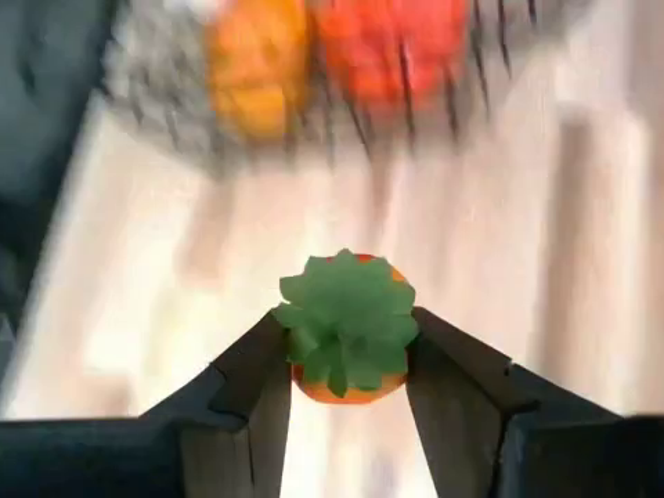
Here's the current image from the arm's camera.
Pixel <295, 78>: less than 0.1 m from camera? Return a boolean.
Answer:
False
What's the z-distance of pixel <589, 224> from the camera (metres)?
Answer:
Roughly 0.244 m
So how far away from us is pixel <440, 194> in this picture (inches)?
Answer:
Roughly 10.5 in
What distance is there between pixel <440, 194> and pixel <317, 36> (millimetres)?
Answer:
Roughly 117 mm
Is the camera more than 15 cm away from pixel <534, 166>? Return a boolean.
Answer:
True
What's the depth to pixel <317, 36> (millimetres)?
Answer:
Roughly 260 mm
